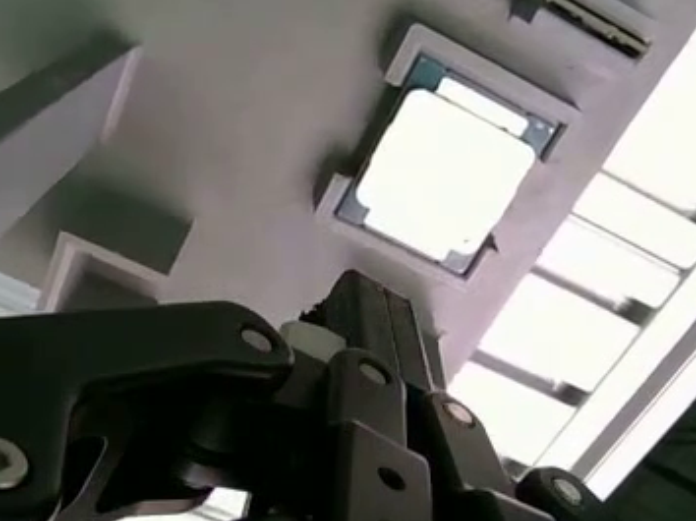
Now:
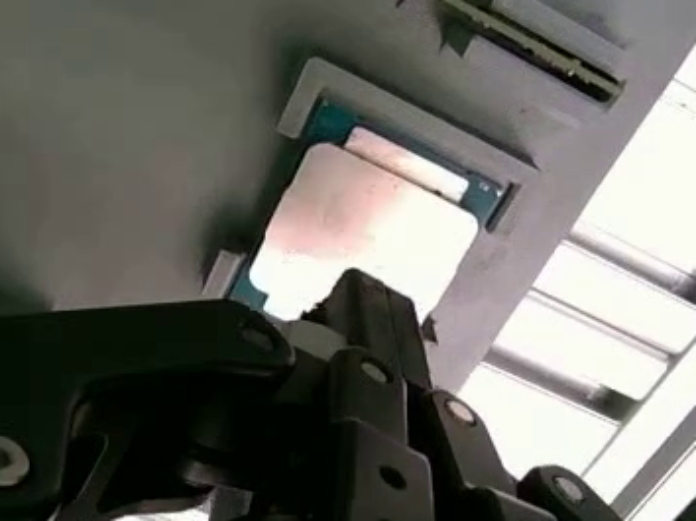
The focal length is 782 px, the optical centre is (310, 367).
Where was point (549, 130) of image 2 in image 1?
[590, 82]
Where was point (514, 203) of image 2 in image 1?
[562, 139]
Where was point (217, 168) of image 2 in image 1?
[331, 110]
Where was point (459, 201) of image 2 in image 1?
[520, 136]
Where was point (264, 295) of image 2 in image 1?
[366, 210]
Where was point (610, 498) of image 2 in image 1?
[631, 392]
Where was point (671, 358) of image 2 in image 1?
[682, 273]
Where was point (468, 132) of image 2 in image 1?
[528, 83]
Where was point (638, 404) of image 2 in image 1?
[653, 311]
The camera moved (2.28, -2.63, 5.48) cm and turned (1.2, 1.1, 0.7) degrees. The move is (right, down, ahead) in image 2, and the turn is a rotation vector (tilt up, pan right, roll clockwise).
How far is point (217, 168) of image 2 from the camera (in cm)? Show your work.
In image 1: (331, 110)
Lens distortion: small
With the camera's turn undone = (331, 110) rotated by (-1.2, -1.1, -0.7) degrees = (313, 128)
Disparity in x = 313 - 217 = 96 px
Pixels from centre = 313 - 310 = 3 px
Depth = (focal length * move right - pixels from centre * move ahead) / disparity = (782 * 2.28 - 3 * 5.48) / 96 = (1782.96 - 16.44) / 96 = 1766.52 / 96 = 18.4 cm
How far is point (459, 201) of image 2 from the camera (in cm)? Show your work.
In image 1: (520, 136)
Lens distortion: small
With the camera's turn undone = (520, 136) rotated by (-1.2, -1.1, -0.7) degrees = (500, 152)
Disparity in y = 152 - 201 = -49 px
Pixels from centre = 152 - 367 = -215 px
Depth = (focal length * move down - pixels from centre * move ahead) / disparity = (782 * (-2.63) - (-215) * 5.48) / (-49) = (-2056.66 - (-1178.2)) / (-49) = -878.46 / (-49) = 17.9 cm
